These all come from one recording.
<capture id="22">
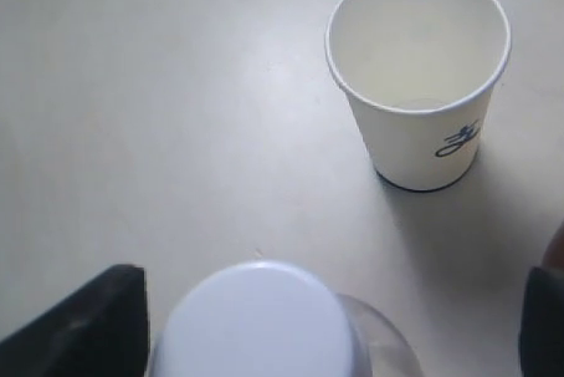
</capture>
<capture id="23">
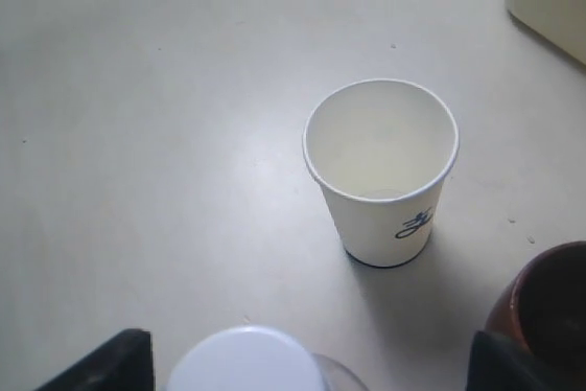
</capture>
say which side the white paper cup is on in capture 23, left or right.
Right.
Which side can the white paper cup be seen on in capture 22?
Right.
